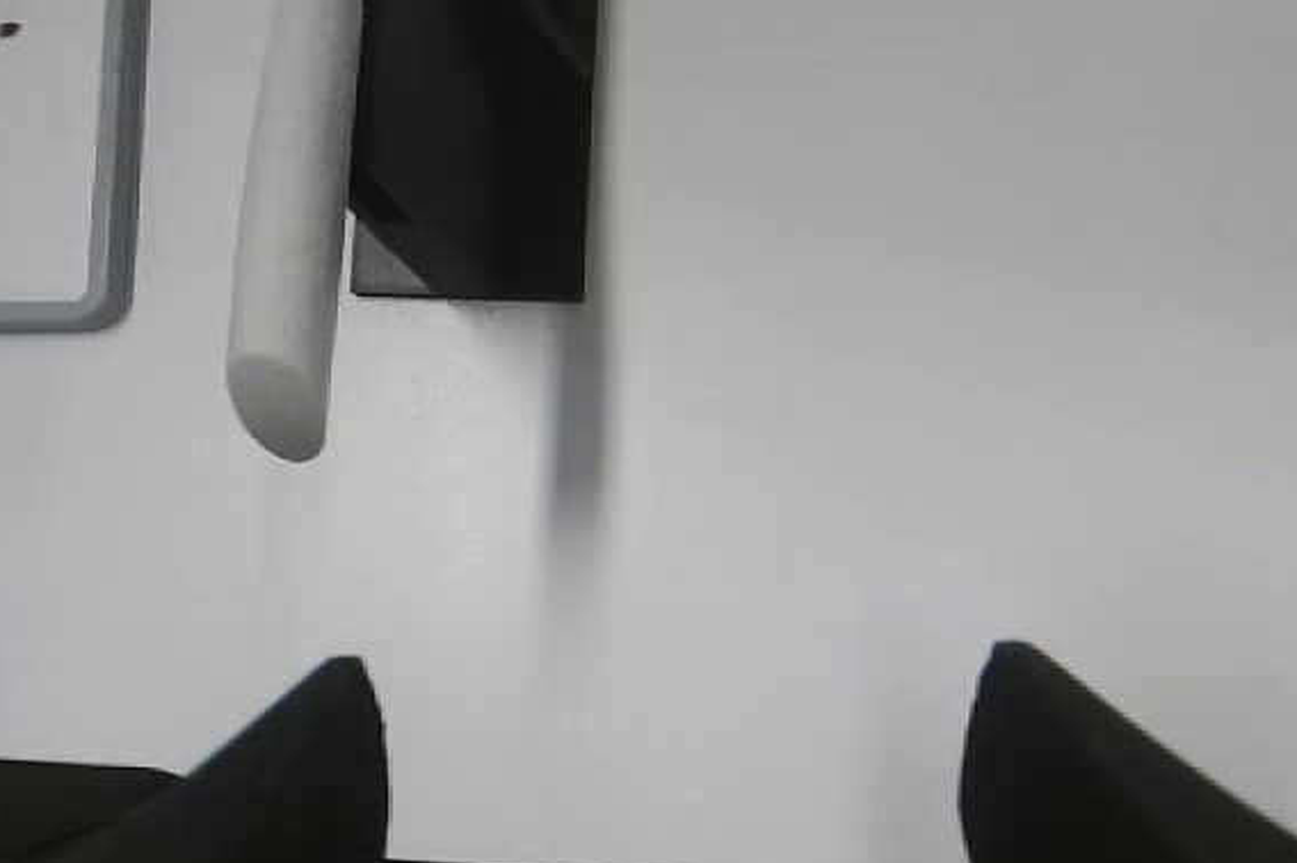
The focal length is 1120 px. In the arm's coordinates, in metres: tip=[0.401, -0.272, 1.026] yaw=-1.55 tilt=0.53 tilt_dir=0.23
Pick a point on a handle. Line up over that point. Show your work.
Handle: pixel (295, 227)
Spot straight below the gripper: (757, 651)
Gap right in the image ~ -0.088 m
Gap up in the image ~ 0.093 m
Image right, in the arm's axes = (cos(yaw), sin(yaw)) = (cos(-1.55), sin(-1.55)) = (0.021, -1.000)
Image up, in the arm's axes = (-sin(yaw), cos(yaw)) = (1.000, 0.021)
Move = gap right * image right + gap up * image up = -0.088 * (0.021, -1.000) + 0.093 * (1.000, 0.021) = (0.091, 0.090) m
Target = tip + move = (0.401, -0.272) + (0.091, 0.090) = (0.492, -0.182) m
Distance to move = sqrt(0.091**2 + 0.090**2) = 0.128 m
Already lined up (within 0.02 m)? 0.128 >= 0.02, so no
